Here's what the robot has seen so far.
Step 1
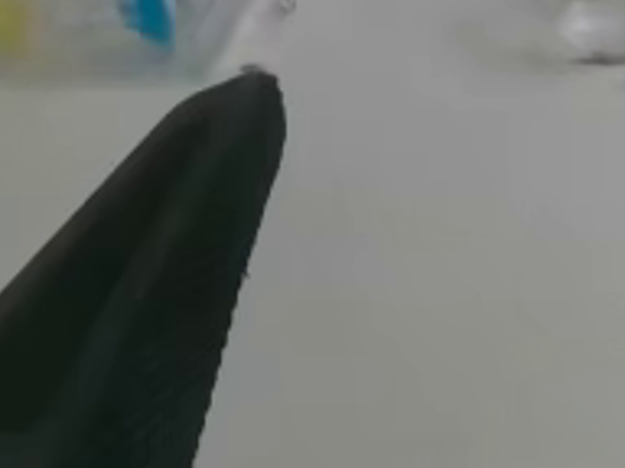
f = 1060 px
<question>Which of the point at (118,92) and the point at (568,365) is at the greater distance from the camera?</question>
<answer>The point at (118,92).</answer>
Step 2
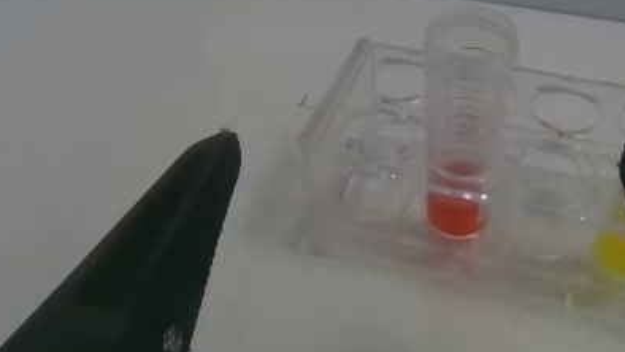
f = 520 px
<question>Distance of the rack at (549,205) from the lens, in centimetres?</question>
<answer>24.7 centimeters.</answer>
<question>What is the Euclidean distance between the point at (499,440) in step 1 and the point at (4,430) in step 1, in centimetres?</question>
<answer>27.5 centimeters.</answer>
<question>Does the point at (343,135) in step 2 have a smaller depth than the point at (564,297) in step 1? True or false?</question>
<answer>True.</answer>
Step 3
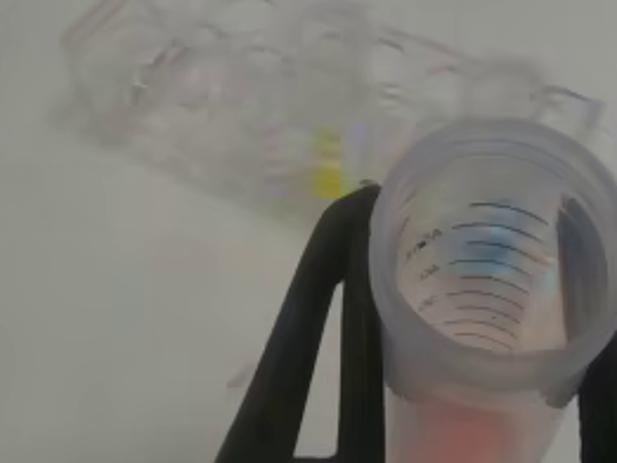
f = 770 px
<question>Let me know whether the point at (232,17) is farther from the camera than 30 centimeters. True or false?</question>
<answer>True.</answer>
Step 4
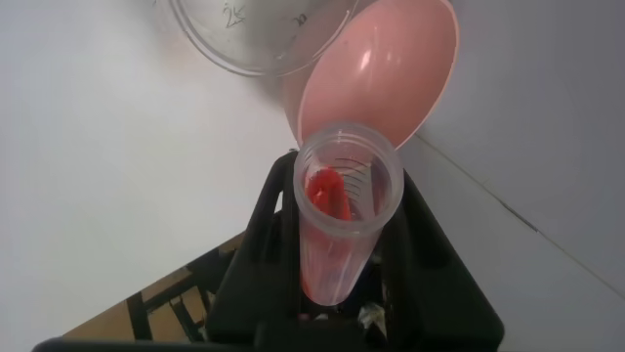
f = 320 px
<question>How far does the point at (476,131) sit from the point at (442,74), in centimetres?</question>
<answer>12.1 centimeters.</answer>
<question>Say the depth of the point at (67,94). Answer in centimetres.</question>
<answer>19.5 centimeters.</answer>
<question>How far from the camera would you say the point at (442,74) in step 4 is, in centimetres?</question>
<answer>27.1 centimeters.</answer>
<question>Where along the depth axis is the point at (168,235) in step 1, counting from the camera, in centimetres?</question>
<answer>9.9 centimeters.</answer>
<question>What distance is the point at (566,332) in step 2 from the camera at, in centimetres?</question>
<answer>20.9 centimeters.</answer>
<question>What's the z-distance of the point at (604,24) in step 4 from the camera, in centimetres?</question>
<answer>21.2 centimeters.</answer>
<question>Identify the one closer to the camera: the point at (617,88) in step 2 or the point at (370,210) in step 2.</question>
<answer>The point at (370,210) in step 2.</answer>
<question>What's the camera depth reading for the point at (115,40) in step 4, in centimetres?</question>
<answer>19.0 centimeters.</answer>
